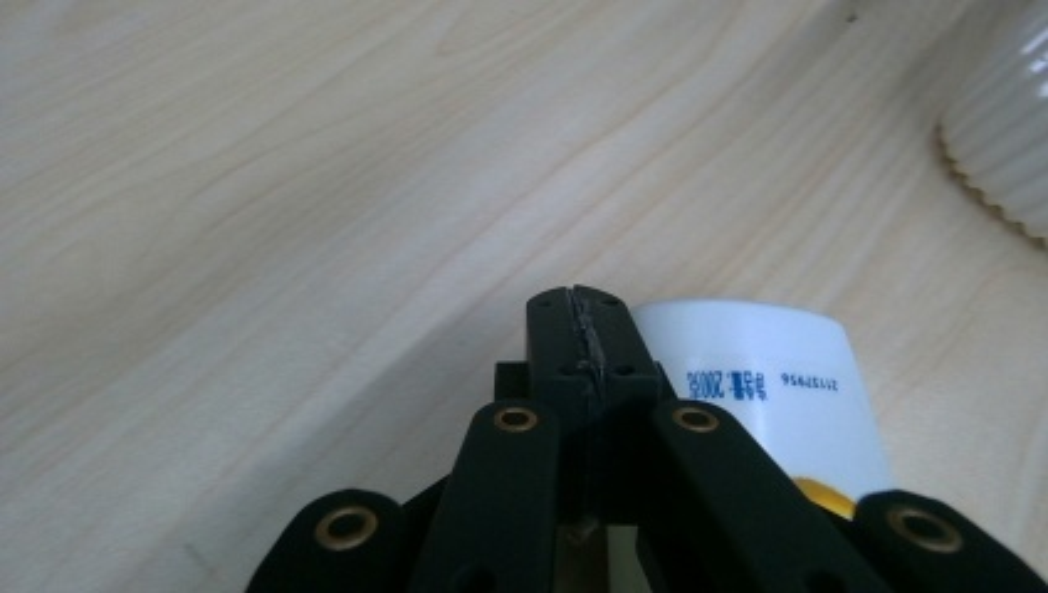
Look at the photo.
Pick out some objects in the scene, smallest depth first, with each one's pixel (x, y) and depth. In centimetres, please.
- white cylindrical container: [789, 376], 11.5 cm
- white ribbed cup: [994, 129], 15.4 cm

